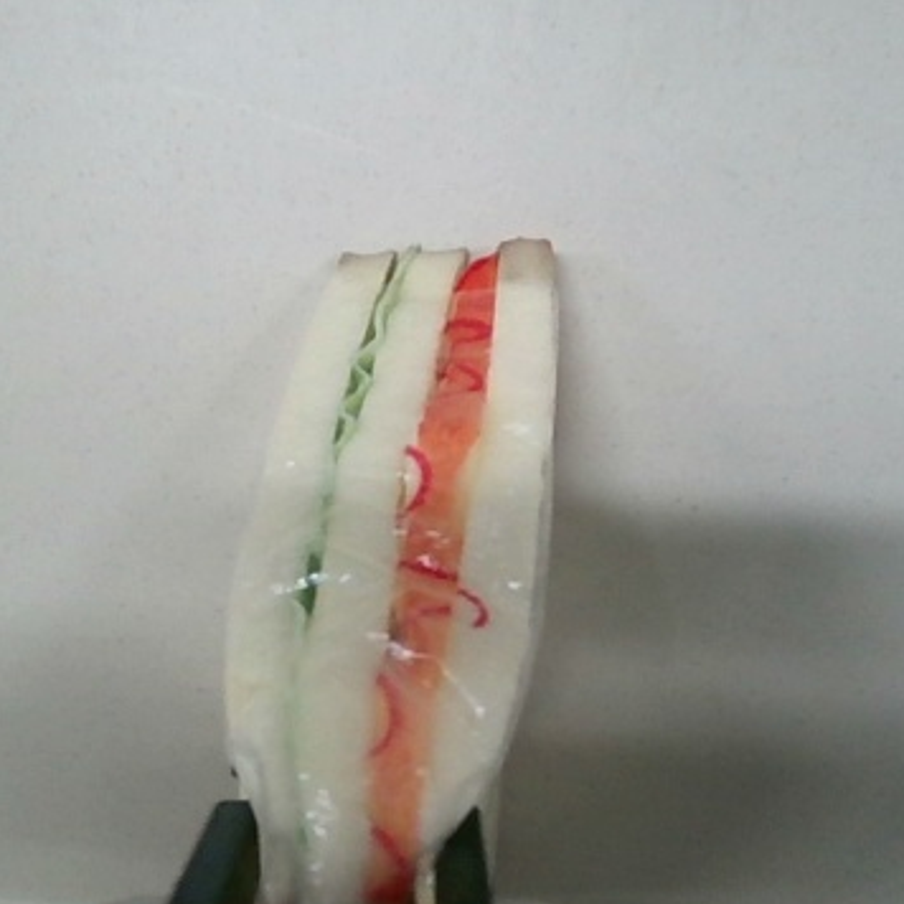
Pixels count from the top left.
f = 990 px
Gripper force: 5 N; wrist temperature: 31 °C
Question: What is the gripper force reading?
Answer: 5 N

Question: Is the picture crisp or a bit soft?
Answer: A bit soft

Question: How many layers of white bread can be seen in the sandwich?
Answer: Three

Question: What's the straight-line gap from fingertip to the spot at (874, 298), in meters? Tell me briefly.
Answer: Something like 0.152 m.

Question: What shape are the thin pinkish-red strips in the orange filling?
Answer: Curved, like small arcs

